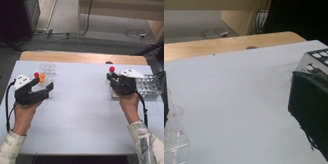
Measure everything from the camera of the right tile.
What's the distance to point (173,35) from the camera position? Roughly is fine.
About 1.8 m
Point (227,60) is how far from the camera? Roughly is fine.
About 0.4 m
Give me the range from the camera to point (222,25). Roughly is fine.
About 2.2 m
